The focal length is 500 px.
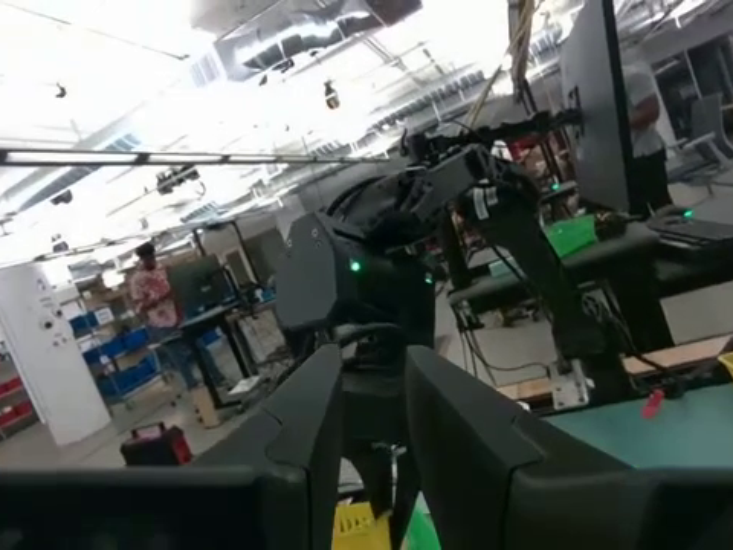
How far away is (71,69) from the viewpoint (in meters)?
3.116

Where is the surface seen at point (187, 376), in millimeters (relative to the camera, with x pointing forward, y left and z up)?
(4312, 1616, -910)

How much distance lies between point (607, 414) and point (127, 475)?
0.781 metres

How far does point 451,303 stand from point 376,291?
0.903 m

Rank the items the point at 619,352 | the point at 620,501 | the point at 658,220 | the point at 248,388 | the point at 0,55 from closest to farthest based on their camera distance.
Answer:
the point at 620,501
the point at 619,352
the point at 658,220
the point at 0,55
the point at 248,388

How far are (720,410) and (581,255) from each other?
507mm

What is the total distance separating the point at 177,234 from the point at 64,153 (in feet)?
5.732

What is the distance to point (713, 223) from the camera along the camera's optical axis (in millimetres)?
1085

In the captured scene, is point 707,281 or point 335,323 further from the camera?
point 707,281

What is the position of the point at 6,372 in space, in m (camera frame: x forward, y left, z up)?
(4.383, 3.404, -0.917)

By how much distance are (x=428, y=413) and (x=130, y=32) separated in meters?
3.682

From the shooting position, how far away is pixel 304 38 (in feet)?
11.091

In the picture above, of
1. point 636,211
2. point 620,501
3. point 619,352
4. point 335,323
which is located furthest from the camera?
point 636,211

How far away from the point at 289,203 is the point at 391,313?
189.49 inches

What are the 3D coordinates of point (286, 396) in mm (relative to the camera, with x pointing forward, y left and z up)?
(77, 13, -19)

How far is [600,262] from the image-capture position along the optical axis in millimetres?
1050

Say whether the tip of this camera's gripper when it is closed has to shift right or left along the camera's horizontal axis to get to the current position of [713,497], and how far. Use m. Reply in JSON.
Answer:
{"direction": "right", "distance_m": 0.023}

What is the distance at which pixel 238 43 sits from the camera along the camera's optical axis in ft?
11.010

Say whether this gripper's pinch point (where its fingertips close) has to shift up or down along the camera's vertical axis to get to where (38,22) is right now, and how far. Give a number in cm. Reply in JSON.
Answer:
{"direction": "up", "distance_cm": 145.4}

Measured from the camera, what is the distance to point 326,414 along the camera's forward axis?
2.84 inches

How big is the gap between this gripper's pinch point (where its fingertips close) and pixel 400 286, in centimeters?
24.8

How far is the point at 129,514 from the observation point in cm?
3.4

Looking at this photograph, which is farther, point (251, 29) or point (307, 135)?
point (307, 135)

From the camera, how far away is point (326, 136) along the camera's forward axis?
4916 mm

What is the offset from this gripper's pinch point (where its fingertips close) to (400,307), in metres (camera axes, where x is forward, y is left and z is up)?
(0.244, -0.022, -0.003)

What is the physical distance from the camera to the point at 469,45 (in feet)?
15.573

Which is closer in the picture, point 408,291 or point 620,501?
point 620,501
